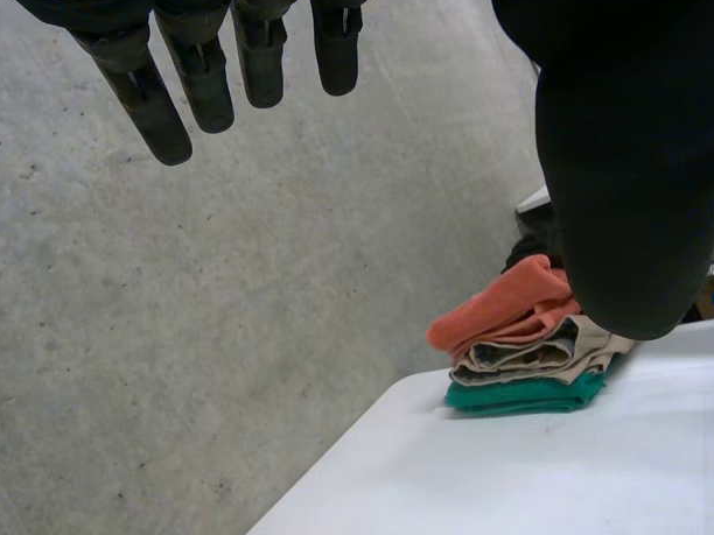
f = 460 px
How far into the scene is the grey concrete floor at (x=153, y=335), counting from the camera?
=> 63.3 cm
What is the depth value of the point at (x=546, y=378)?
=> 56.4 cm
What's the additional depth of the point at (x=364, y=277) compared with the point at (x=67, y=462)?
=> 47.3 cm
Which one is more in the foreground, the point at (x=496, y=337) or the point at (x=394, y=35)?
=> The point at (x=496, y=337)
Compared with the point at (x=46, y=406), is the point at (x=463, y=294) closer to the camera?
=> No
